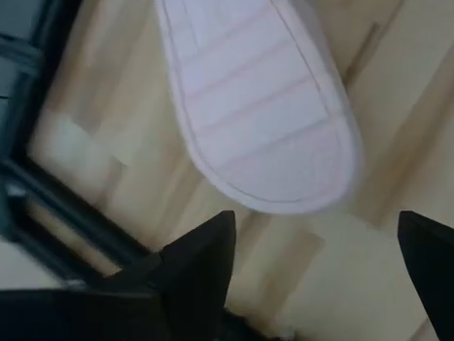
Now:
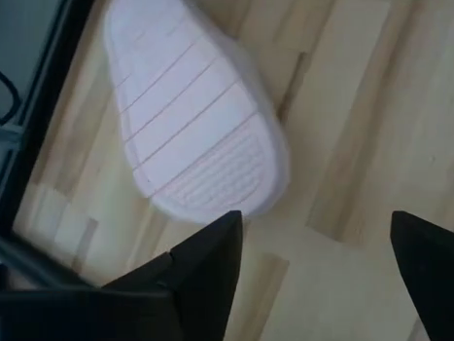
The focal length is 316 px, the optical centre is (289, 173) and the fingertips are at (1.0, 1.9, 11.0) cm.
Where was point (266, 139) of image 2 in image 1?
[347, 142]
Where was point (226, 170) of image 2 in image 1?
[295, 165]
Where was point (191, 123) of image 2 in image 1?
[261, 102]
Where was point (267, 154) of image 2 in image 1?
[346, 157]
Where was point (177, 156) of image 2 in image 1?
[240, 137]
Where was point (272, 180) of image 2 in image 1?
[344, 185]
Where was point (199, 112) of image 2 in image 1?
[273, 95]
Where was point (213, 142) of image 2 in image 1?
[286, 131]
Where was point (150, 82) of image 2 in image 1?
[210, 41]
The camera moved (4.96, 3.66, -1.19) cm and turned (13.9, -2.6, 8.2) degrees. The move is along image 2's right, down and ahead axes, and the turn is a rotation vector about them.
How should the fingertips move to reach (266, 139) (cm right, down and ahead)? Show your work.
In image 1: (347, 142)
Lens distortion: small
With the camera's turn undone = (347, 142) rotated by (-13.9, 2.6, -8.2) degrees = (363, 210)
Parallax in x = 363 - 266 = 97 px
Pixels from centre = 363 - 289 = 74 px
Depth = (focal length * move right - pixels from centre * move ahead) / parallax = (316 * 4.96 - 74 * (-1.19)) / 97 = (1567.36 - (-88.06)) / 97 = 1655.42 / 97 = 17.1 cm
Right of the camera = (x - centre x) * depth / focal length = (266 - 289) * 17.1 / 316 = -1.2 cm
Down from the camera = (y - centre y) * depth / focal length = (139 - 173) * 17.1 / 316 = -1.8 cm
Offset = (right, down, depth) - fingertips = (-1.2, -1.8, 17.1) - (1.0, 1.9, 11.0) = (-2.2, -3.7, 6.1) cm
If I closed now, would that point be between the fingertips? no
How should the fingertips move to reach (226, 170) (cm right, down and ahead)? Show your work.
In image 1: (295, 165)
Lens distortion: small
With the camera's turn undone = (295, 165) rotated by (-13.9, 2.6, -8.2) degrees = (314, 241)
Parallax in x = 314 - 226 = 88 px
Pixels from centre = 314 - 289 = 25 px
Depth = (focal length * move right - pixels from centre * move ahead) / parallax = (316 * 4.96 - 25 * (-1.19)) / 88 = (1567.36 - (-29.75)) / 88 = 1597.11 / 88 = 18.1 cm
Right of the camera = (x - centre x) * depth / focal length = (226 - 289) * 18.1 / 316 = -3.6 cm
Down from the camera = (y - centre y) * depth / focal length = (170 - 173) * 18.1 / 316 = -0.2 cm
Offset = (right, down, depth) - fingertips = (-3.6, -0.2, 18.1) - (1.0, 1.9, 11.0) = (-4.6, -2.1, 7.1) cm
If I closed now, would that point be between the fingertips? no
